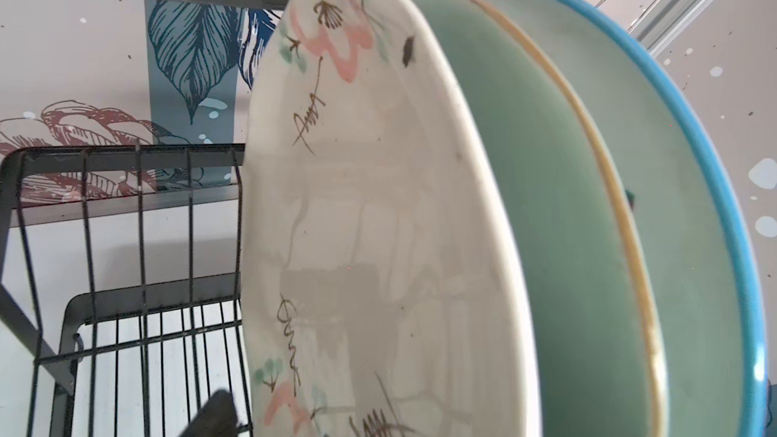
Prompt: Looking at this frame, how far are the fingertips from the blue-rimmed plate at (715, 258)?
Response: ~0.081 meters.

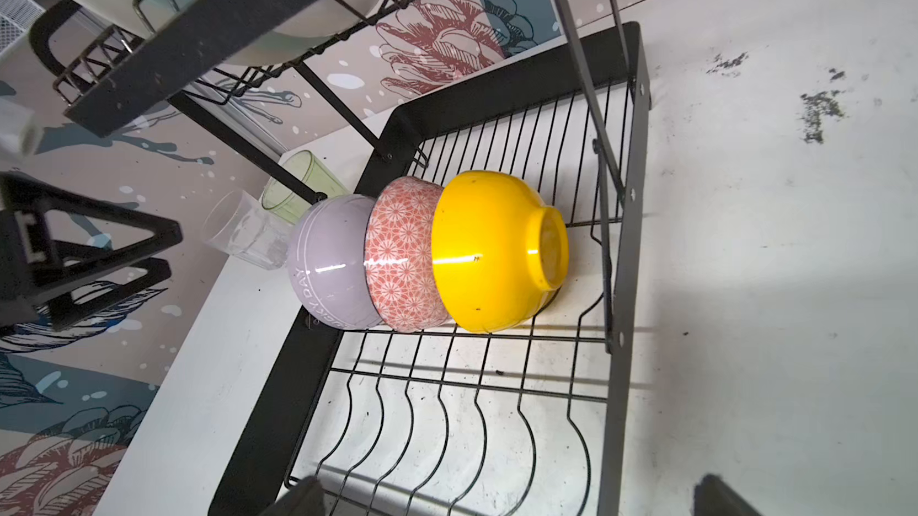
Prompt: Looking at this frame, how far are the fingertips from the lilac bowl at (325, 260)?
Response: ~0.245 meters.

